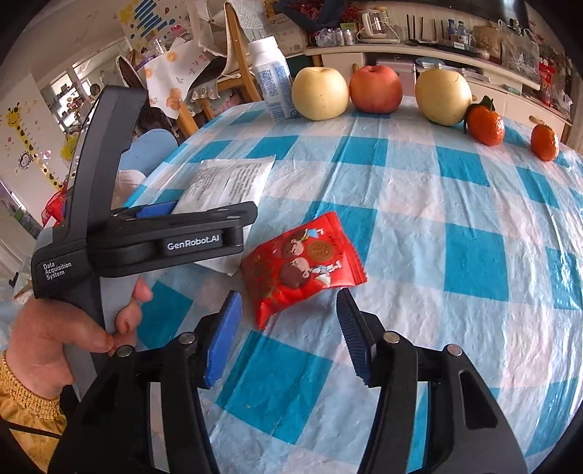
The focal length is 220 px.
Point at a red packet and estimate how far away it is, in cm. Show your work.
Pixel: (314, 257)
Endpoints: (248, 292), (351, 244)
Size in the image = sqrt((351 - 248)**2 + (292 - 244)**2) = 114 px
True size ~ 6.9 cm
Depth = focal length * true size / size in the image = 220 * 6.9 / 114 = 13.3 cm
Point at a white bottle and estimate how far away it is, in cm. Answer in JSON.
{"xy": [270, 68], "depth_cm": 23.9}
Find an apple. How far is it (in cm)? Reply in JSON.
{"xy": [375, 86], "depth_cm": 21.7}
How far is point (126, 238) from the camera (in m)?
0.082
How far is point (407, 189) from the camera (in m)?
0.166
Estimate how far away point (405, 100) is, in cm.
26.8
